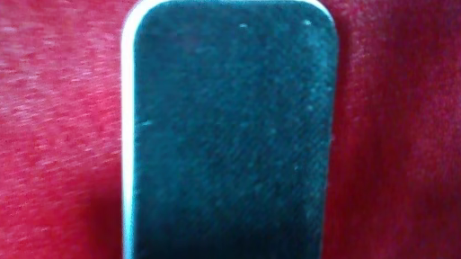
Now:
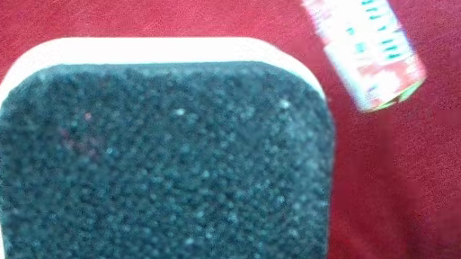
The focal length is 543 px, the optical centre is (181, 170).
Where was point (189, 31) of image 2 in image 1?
out of view
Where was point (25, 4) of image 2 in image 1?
out of view
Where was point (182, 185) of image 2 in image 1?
moved
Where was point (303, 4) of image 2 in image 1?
out of view
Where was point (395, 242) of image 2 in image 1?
out of view
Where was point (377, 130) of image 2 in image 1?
out of view
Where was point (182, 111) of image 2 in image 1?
moved
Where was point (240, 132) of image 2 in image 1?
moved
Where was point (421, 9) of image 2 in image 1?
out of view
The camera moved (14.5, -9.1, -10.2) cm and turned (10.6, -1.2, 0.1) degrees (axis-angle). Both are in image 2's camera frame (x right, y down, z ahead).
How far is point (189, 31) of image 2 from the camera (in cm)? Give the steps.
Match in image 1: out of view, so can't triangulate
Depth by eye ≈ 27.1 cm
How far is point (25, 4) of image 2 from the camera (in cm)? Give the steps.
Match in image 1: out of view, so can't triangulate
Depth by eye ≈ 26.6 cm
